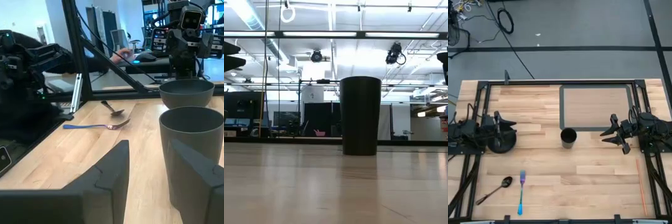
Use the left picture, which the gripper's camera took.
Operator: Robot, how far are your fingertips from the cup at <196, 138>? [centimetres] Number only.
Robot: 12.1
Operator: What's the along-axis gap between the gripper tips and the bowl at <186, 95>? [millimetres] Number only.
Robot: 381
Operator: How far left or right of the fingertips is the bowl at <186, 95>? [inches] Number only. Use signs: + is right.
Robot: 4.9
